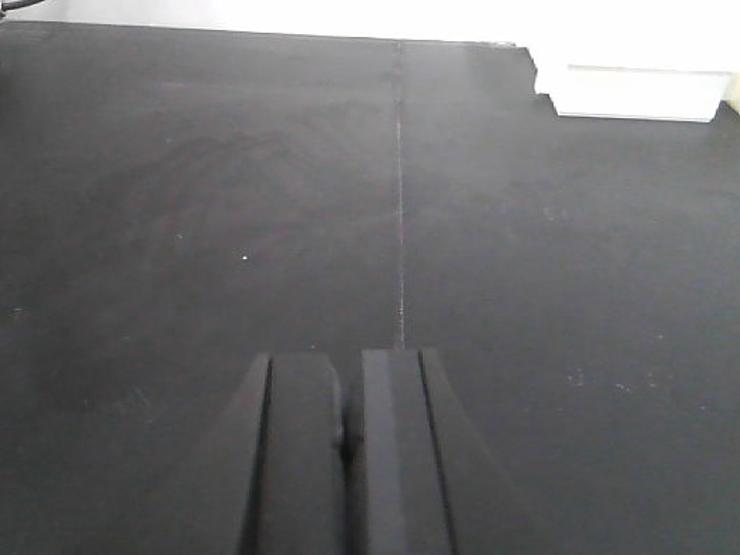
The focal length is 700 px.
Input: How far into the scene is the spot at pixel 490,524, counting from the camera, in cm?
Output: 7.6
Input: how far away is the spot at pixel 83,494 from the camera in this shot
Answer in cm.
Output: 27.5
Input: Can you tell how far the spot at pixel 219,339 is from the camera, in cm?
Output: 35.0
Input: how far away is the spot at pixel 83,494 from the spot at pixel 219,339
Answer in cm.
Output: 9.8
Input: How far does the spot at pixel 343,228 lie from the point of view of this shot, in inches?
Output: 17.2
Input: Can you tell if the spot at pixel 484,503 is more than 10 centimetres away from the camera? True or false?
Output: false
